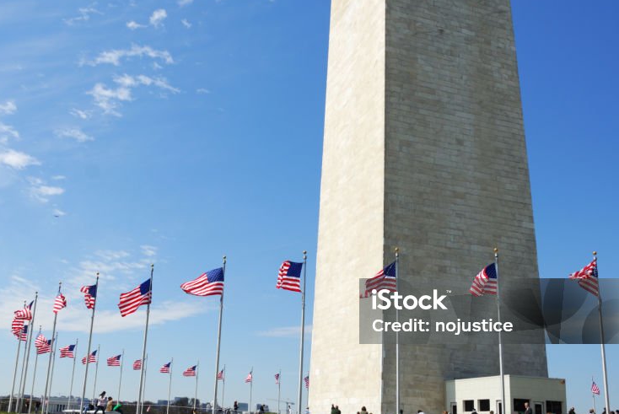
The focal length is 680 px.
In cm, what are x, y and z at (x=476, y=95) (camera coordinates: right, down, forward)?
(1046, -697, 4357)

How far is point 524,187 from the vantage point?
142 ft

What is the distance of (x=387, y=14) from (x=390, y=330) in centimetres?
1934

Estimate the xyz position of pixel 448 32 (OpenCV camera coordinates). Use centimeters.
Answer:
(879, -1108, 4413)

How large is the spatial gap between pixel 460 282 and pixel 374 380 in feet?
25.3

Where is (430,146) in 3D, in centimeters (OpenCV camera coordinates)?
(717, -360, 4111)

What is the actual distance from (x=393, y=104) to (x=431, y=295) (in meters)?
11.4

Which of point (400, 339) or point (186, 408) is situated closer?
point (400, 339)

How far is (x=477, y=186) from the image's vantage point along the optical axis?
4161cm

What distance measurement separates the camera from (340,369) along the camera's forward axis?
39.9m

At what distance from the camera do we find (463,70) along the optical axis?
144 ft

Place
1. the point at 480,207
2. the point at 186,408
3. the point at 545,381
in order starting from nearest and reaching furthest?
the point at 545,381, the point at 480,207, the point at 186,408

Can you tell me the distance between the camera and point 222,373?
64244 mm

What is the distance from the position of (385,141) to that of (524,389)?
15355 mm

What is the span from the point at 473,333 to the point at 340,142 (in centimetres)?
1532

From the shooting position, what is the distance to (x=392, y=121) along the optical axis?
133ft

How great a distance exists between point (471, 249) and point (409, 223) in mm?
4270

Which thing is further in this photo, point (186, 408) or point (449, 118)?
point (186, 408)

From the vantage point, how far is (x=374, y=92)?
138ft

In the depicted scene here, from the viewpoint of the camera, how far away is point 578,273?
28.5 m

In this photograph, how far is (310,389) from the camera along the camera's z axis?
143 feet

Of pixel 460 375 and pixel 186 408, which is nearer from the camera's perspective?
pixel 460 375

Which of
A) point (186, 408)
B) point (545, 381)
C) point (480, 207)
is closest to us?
point (545, 381)
